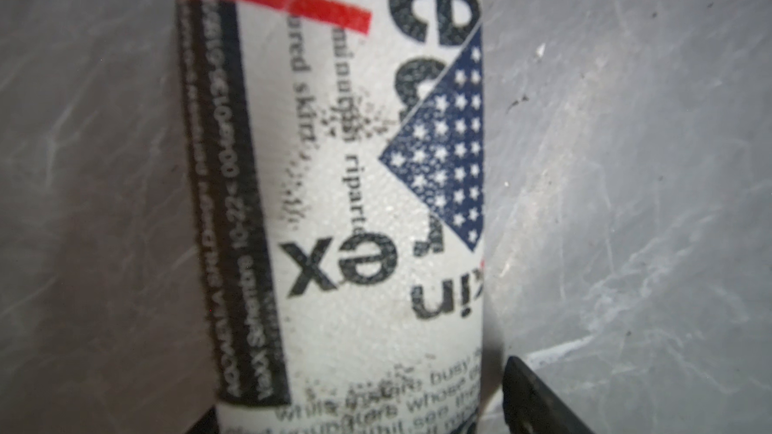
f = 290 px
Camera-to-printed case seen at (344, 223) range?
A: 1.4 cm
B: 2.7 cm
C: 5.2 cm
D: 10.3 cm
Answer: C: 5.2 cm
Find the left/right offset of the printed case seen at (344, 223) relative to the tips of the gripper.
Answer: 0.9 cm left
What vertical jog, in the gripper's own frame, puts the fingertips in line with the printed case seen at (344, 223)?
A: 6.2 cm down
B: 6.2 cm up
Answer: B: 6.2 cm up
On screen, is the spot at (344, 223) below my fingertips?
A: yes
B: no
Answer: B: no
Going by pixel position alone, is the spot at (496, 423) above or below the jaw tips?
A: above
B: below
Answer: B: below
